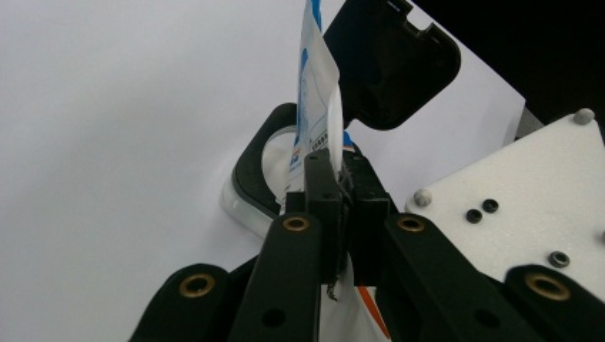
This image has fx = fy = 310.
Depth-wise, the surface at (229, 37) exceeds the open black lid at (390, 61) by 5 inches.
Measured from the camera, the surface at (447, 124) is 15 inches away.
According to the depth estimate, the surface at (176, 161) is 10 inches from the camera.
